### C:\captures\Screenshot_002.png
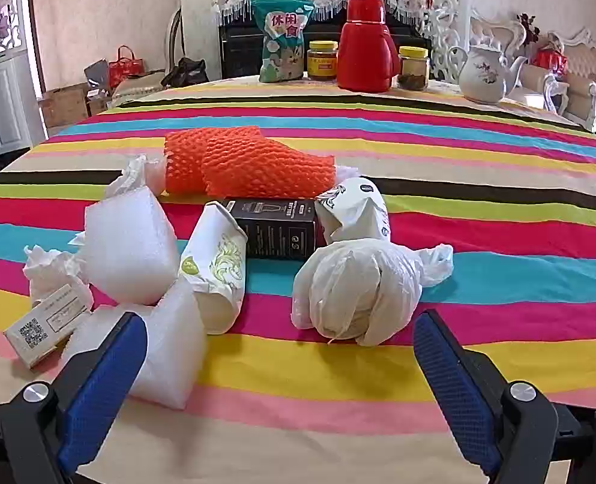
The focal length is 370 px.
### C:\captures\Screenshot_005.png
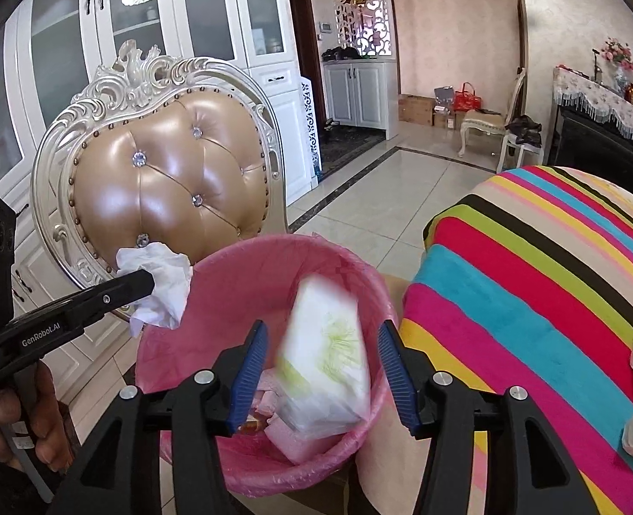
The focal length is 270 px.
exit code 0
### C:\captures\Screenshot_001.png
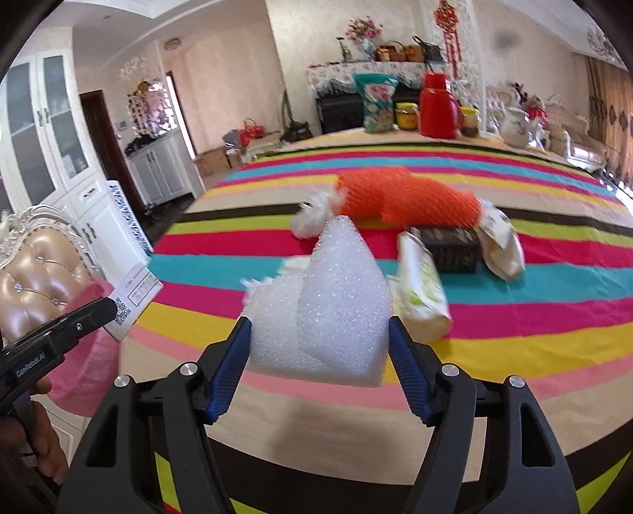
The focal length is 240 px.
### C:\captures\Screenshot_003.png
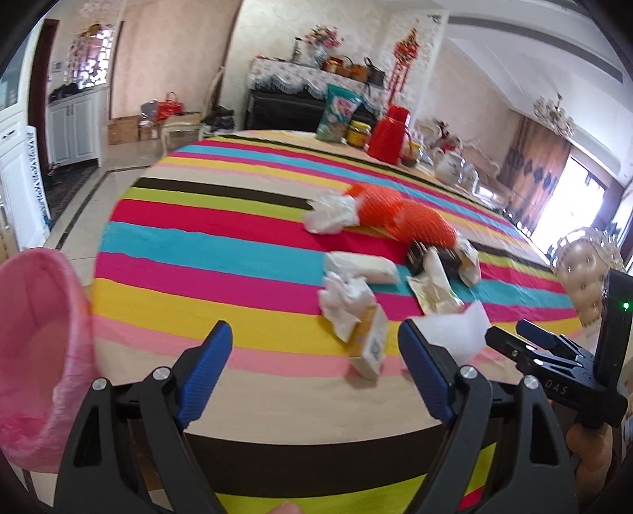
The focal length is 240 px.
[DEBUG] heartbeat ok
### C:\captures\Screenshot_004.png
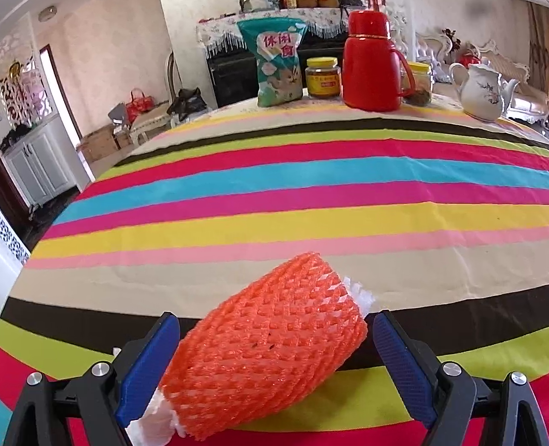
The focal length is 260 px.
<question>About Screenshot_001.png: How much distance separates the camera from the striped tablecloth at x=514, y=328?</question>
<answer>17.0 centimetres.</answer>
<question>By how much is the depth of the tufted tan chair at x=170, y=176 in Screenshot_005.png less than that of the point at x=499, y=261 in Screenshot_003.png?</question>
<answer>9.5 centimetres.</answer>
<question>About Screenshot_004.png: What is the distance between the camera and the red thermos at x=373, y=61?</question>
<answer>44.1 centimetres.</answer>
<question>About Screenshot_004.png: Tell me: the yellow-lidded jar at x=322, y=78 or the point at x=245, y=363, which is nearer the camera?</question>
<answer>The point at x=245, y=363.</answer>
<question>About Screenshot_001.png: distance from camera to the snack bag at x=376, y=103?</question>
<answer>70.6 centimetres.</answer>
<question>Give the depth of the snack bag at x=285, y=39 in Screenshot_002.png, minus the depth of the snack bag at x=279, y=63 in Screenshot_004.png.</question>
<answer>31.0 centimetres.</answer>
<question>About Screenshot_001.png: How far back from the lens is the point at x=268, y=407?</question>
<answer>17.0 centimetres.</answer>
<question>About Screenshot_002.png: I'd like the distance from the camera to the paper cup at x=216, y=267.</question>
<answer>25.1 centimetres.</answer>
